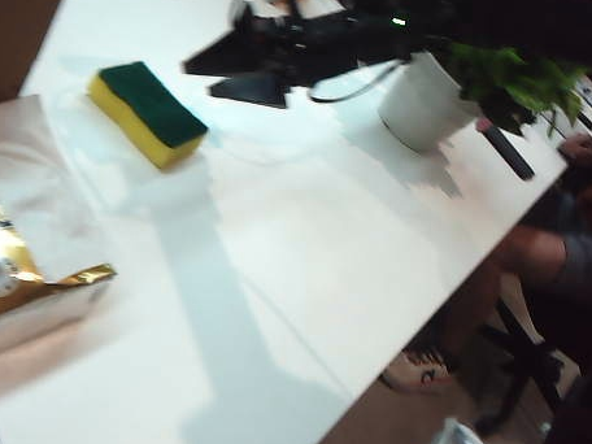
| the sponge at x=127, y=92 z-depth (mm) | 555 |
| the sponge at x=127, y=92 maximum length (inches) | 4.3 |
